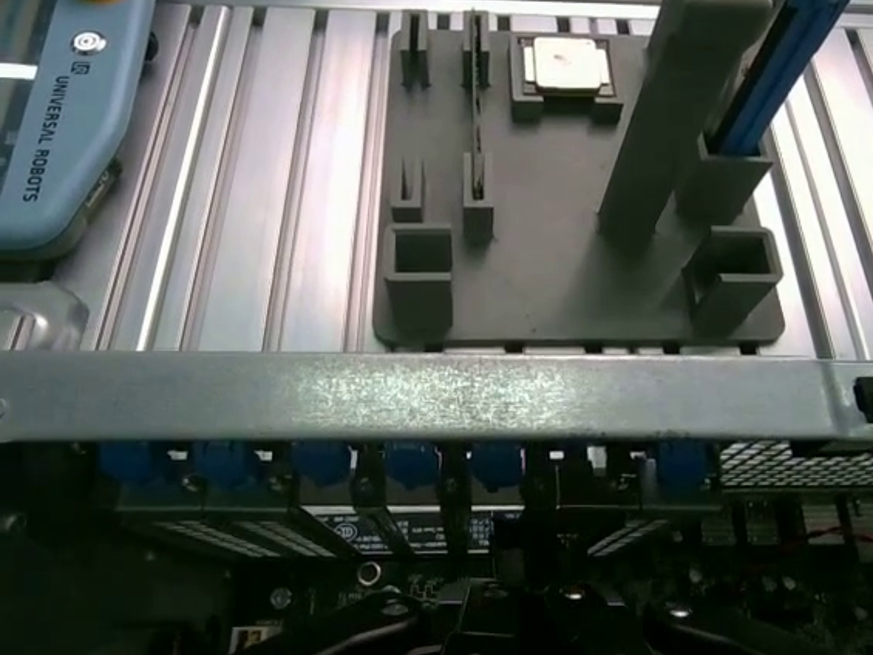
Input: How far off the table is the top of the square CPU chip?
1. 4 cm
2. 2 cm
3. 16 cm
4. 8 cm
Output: 2
